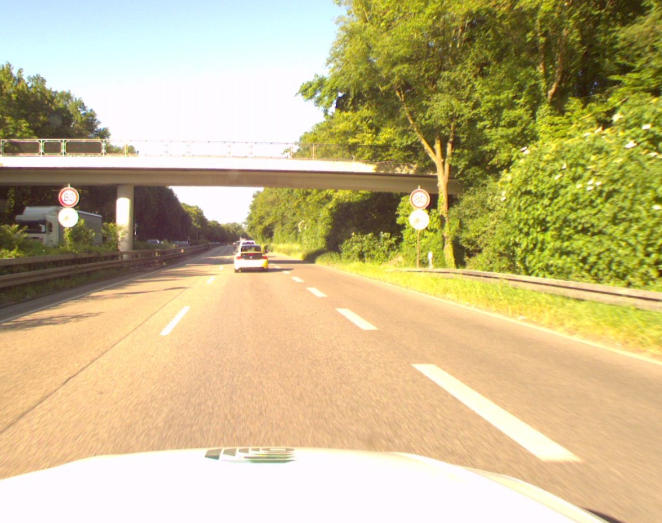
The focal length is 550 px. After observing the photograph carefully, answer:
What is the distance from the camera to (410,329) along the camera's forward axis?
401 inches

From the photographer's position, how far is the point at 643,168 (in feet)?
42.3

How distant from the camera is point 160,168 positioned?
29907 mm

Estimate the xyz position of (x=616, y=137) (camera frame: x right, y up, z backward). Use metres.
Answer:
(6.45, 2.87, -13.88)

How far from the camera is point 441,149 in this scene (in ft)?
84.5

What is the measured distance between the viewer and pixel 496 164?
23273mm

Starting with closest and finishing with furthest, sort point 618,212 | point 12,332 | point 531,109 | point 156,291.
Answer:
point 12,332
point 618,212
point 156,291
point 531,109

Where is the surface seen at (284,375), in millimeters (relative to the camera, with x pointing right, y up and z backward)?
(-602, -1334, -6530)

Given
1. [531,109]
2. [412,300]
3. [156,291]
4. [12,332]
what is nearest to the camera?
[12,332]

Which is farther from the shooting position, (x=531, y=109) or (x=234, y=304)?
(x=531, y=109)

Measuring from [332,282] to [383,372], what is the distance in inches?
578

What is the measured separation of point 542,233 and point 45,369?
13.3 metres

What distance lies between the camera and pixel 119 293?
54.1 feet

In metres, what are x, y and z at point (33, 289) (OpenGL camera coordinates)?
(-8.77, -0.85, -14.87)

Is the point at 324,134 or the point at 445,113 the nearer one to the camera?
the point at 445,113

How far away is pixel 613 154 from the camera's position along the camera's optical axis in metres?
13.5

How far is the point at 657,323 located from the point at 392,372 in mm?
4214

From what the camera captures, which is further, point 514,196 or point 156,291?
point 156,291

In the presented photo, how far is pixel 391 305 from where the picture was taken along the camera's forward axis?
14023 millimetres

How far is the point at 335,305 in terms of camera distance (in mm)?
13639

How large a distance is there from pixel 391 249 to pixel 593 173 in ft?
85.1

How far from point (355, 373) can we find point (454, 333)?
362 centimetres

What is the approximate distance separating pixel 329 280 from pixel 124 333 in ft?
44.9
